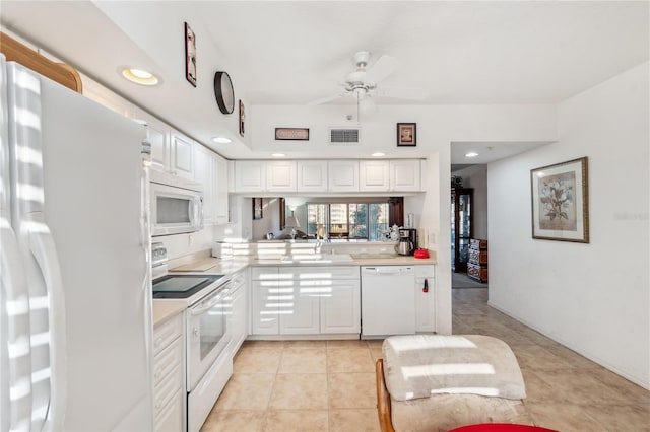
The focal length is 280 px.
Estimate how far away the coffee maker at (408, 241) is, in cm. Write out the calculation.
Edges: (407, 228), (407, 255)
Real size ≈ 35.9 cm
Apparent size = 255 − 228 = 27 px
Depth = focal length × real size ÷ apparent size = 280 × 35.9 ÷ 27 = 372.3 cm
